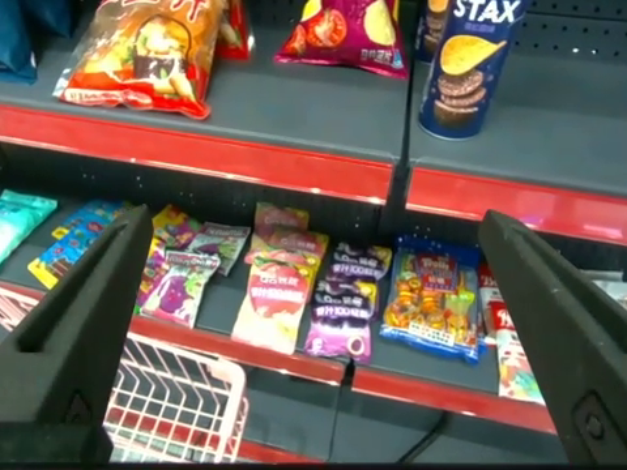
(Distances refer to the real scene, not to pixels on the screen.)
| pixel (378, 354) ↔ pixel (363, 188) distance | 38 centimeters |
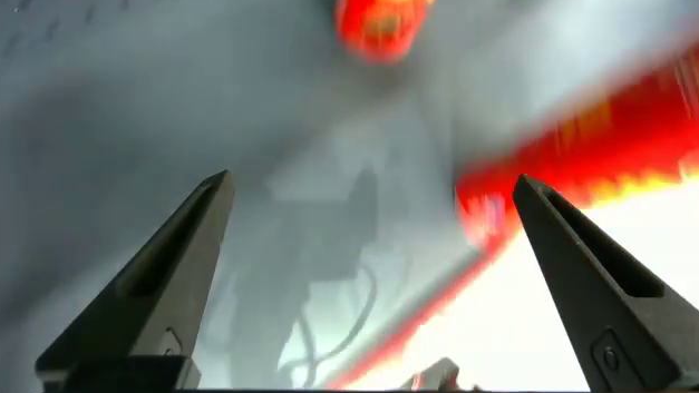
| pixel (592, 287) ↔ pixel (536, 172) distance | 12 centimeters |
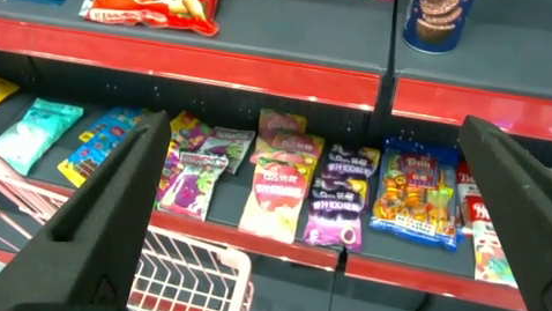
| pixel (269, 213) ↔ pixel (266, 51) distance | 40 centimeters |
